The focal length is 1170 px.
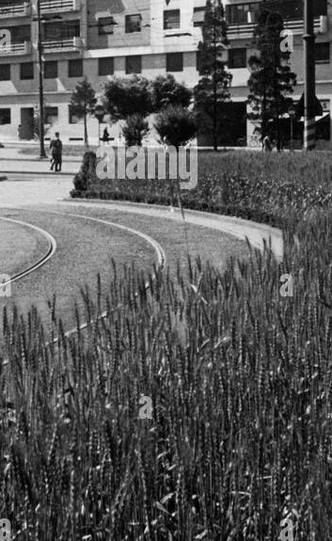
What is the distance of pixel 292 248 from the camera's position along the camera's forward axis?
9.55m

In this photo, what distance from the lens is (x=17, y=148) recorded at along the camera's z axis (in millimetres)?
70189

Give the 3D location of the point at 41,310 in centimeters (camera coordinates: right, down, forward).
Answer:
(-139, 44, 1308)

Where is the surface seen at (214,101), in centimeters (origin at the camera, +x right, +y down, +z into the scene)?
(262, -907, 6231)

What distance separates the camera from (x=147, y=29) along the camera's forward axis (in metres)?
72.6

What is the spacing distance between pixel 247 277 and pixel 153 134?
2488 inches

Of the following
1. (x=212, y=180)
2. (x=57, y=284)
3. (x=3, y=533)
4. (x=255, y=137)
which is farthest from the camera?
(x=255, y=137)

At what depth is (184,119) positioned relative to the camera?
4490 centimetres

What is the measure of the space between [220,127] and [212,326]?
61.2 meters

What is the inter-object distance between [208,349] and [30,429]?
4.63ft

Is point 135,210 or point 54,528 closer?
point 54,528

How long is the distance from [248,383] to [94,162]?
99.7 ft

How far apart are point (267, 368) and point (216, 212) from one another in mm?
21671

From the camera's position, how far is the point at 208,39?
6281 cm

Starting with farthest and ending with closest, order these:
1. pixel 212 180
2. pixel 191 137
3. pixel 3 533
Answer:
pixel 191 137 > pixel 212 180 > pixel 3 533

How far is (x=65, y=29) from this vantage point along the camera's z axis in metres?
77.5

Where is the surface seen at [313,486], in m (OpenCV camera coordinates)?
(0.38, 0.56, 3.08)

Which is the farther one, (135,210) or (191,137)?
(191,137)

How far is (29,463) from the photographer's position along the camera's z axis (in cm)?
332

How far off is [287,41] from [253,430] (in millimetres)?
62605

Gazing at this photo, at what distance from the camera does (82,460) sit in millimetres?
3502

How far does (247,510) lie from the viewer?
317cm

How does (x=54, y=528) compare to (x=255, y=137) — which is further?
(x=255, y=137)
